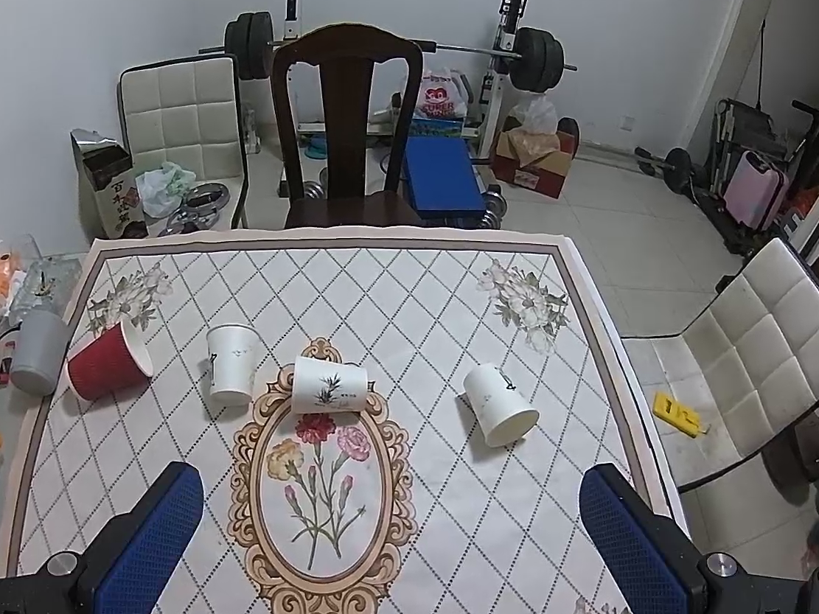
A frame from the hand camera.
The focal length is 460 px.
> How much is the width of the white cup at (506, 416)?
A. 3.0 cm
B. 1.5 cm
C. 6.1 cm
C. 6.1 cm
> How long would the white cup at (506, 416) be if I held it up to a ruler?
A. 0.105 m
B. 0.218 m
A. 0.105 m
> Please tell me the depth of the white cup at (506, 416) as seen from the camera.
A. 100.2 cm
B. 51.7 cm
B. 51.7 cm
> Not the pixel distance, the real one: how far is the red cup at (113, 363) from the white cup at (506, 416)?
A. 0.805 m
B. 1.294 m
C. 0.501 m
C. 0.501 m
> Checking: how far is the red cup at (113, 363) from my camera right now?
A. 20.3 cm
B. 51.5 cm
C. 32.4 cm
B. 51.5 cm
